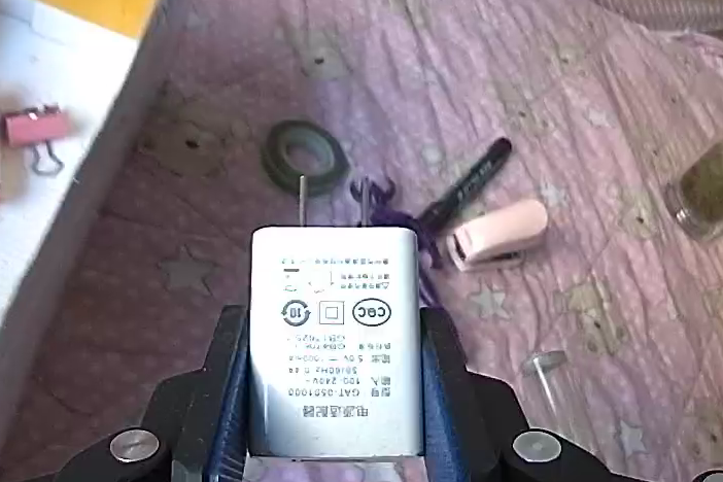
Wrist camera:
Straight-line distance, the pink binder clip at (36,128) to the white power adapter at (335,334): 9.7 in.
Measured across, the white power adapter comes to 1.2 in.
Out of the pink binder clip and the white power adapter, the one further from the camera is the pink binder clip.
